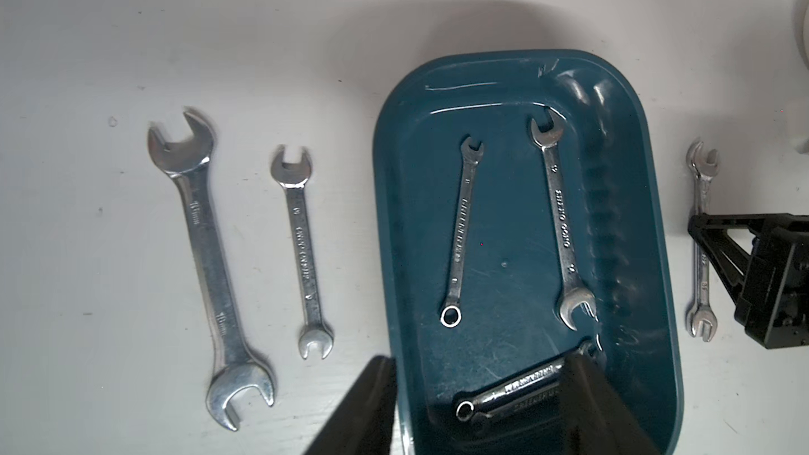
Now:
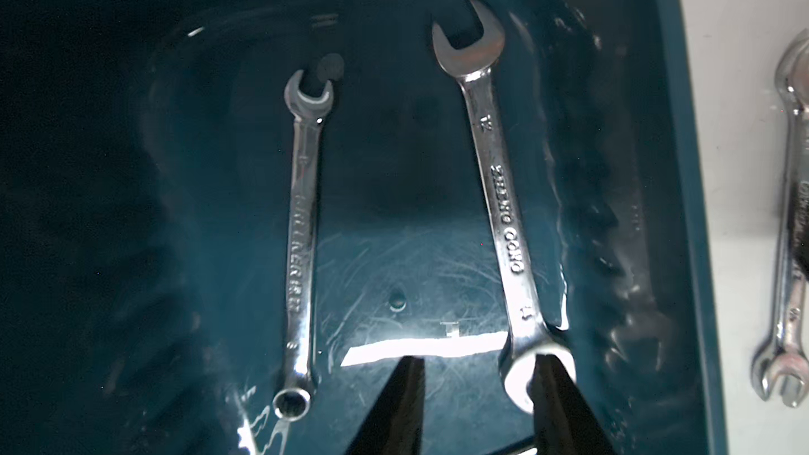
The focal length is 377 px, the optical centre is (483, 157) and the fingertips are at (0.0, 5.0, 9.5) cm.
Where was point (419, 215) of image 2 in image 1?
[518, 215]
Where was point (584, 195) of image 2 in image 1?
[601, 206]
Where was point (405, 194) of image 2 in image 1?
[512, 203]
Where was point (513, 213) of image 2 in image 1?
[565, 215]
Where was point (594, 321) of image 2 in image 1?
[606, 279]
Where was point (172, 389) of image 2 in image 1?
[401, 299]
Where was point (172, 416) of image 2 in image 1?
[402, 314]
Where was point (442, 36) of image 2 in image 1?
[535, 126]
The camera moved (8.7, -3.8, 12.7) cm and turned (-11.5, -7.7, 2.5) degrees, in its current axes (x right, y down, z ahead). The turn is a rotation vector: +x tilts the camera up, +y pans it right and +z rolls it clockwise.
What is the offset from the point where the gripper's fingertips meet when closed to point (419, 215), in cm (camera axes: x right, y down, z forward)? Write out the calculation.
Same point in image 1: (518, 215)
Lens distortion: small
Corrected for the turn = (518, 215) rotated by (11.5, 7.7, -2.5) degrees = (570, 136)
Disparity in x = 570 - 419 = 151 px
Pixels from centre = 570 - 483 = 87 px
Depth = (focal length * move right - pixels from centre * move ahead) / disparity = (377 * 8.7 - 87 * 12.7) / 151 = (3279.9 - 1104.9) / 151 = 2175 / 151 = 14.4 cm
Right of the camera = (x - centre x) * depth / focal length = (419 - 483) * 14.4 / 377 = -2.4 cm
Down from the camera = (y - centre y) * depth / focal length = (215 - 157) * 14.4 / 377 = 2.2 cm
From the fingertips = (right, down, depth) - fingertips = (-2.4, 2.2, 14.4) - (0.0, 5.0, 9.5) = (-2.4, -2.8, 4.9) cm
Between the fingers? no
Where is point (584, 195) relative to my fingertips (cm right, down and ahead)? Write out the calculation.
Same point in image 1: (601, 206)
Lens distortion: small
Corrected for the turn = (601, 206) rotated by (11.5, 7.7, -2.5) degrees = (659, 124)
Disparity in x = 659 - 584 = 75 px
Pixels from centre = 659 - 483 = 176 px
Depth = (focal length * move right - pixels from centre * move ahead) / disparity = (377 * 8.7 - 176 * 12.7) / 75 = (3279.9 - 2235.2) / 75 = 1044.7 / 75 = 13.9 cm
Right of the camera = (x - centre x) * depth / focal length = (584 - 483) * 13.9 / 377 = 3.7 cm
Down from the camera = (y - centre y) * depth / focal length = (195 - 157) * 13.9 / 377 = 1.4 cm
From the fingertips = (right, down, depth) - fingertips = (3.7, 1.4, 13.9) - (0.0, 5.0, 9.5) = (3.7, -3.6, 4.4) cm
Between the fingers? no
